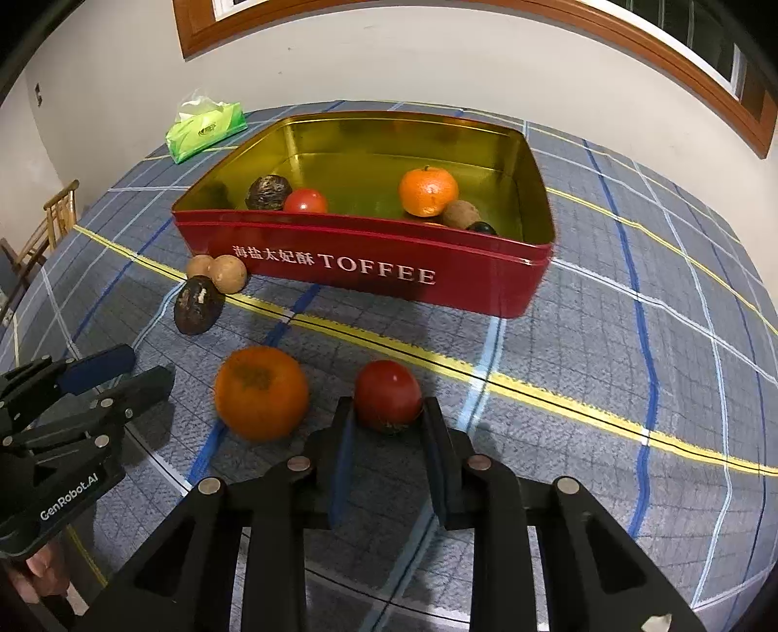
Q: What's the camera depth reading for the tangerine @ (428, 191) (centimetres)? No need to be exact.
A: 18 cm.
Q: The small red tomato-like fruit @ (387, 396): how wide (centimetres)? No need to be exact.
A: 3 cm.
Q: From the camera's point of view, is the red TOFFEE tin @ (369, 272) or the small red tomato-like fruit @ (387, 396) farther away?
A: The red TOFFEE tin.
Q: Quick one: depth of the large orange @ (261, 392) (centimetres)? No need to be exact.
A: 10 cm.
